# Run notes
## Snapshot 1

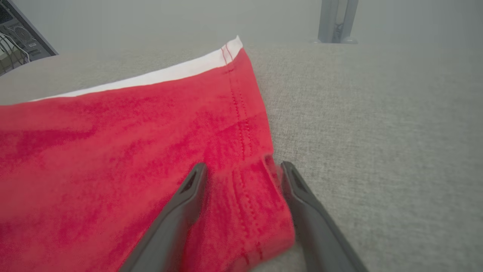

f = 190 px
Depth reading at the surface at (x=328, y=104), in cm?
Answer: Roughly 12.5 cm.
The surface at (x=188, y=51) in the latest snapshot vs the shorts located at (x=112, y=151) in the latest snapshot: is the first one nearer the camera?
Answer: No.
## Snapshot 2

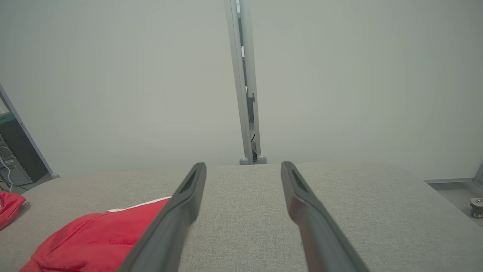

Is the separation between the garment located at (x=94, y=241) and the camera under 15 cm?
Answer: No.
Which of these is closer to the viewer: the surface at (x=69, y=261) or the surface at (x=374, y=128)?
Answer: The surface at (x=69, y=261).
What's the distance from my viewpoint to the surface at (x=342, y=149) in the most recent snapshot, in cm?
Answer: Roughly 75.6 cm.
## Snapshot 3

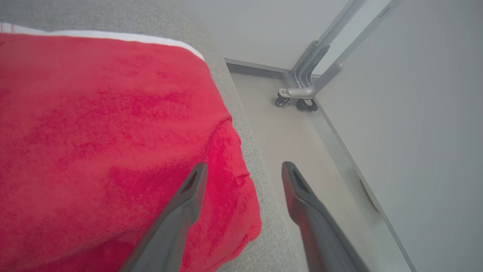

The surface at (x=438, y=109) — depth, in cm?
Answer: Roughly 45.2 cm.
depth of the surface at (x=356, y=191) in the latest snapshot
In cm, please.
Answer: Roughly 74.0 cm.
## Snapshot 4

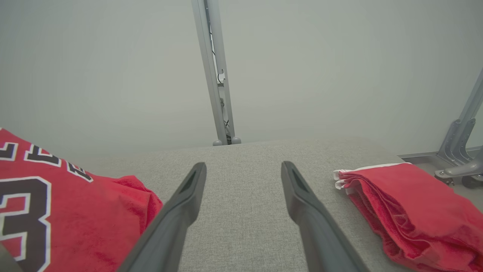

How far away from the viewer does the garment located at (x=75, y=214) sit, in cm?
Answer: Roughly 14.4 cm.
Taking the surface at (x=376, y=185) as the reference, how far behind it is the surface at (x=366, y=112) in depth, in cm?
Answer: Roughly 51.5 cm.
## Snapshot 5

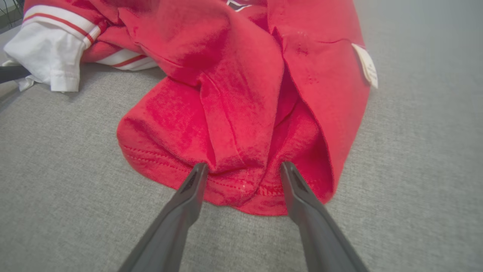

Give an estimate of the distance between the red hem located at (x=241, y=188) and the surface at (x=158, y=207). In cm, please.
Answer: Roughly 5.3 cm.
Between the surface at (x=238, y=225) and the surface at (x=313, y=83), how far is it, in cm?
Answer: Roughly 9.1 cm.
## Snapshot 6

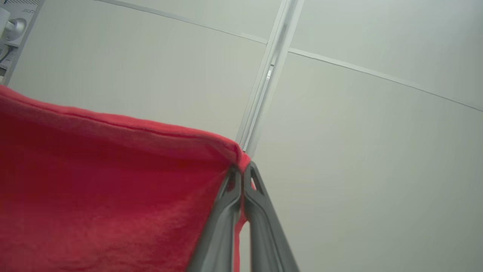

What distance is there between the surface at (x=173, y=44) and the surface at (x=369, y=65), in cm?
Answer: Roughly 70.1 cm.
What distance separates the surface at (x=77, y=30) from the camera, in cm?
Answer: Roughly 71.4 cm.
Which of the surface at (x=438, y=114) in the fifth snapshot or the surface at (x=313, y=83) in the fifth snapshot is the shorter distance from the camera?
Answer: The surface at (x=313, y=83) in the fifth snapshot.
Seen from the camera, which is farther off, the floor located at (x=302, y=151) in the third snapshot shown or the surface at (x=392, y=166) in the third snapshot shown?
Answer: The floor located at (x=302, y=151) in the third snapshot shown.
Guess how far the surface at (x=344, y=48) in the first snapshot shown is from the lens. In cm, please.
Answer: Roughly 17.8 cm.
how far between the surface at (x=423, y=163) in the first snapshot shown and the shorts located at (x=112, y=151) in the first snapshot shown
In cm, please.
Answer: Roughly 17.4 cm.
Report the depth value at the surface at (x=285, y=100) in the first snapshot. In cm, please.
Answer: Roughly 13.4 cm.
